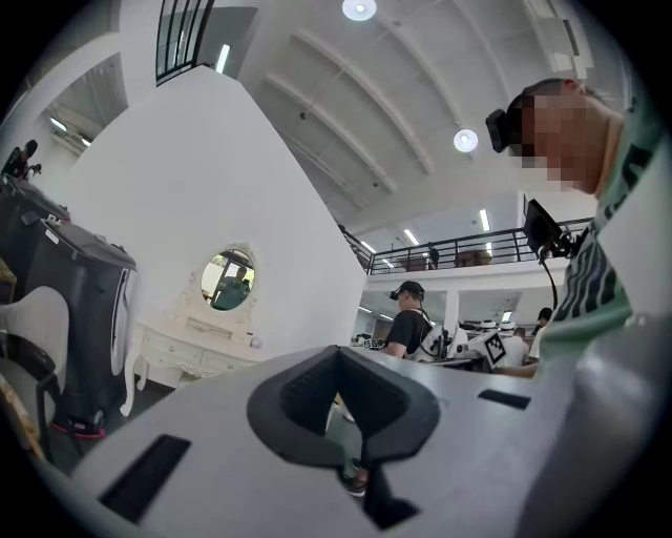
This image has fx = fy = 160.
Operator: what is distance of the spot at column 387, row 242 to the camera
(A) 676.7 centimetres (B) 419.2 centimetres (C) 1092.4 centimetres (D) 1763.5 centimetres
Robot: A
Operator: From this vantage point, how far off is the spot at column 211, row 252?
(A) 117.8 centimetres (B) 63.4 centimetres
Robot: A
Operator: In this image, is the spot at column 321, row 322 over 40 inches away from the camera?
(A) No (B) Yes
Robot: B
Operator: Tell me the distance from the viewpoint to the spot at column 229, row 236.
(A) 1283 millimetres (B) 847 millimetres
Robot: A
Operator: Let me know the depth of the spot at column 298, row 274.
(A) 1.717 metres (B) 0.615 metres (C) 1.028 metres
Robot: A
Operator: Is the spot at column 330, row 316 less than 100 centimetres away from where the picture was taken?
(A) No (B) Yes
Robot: A
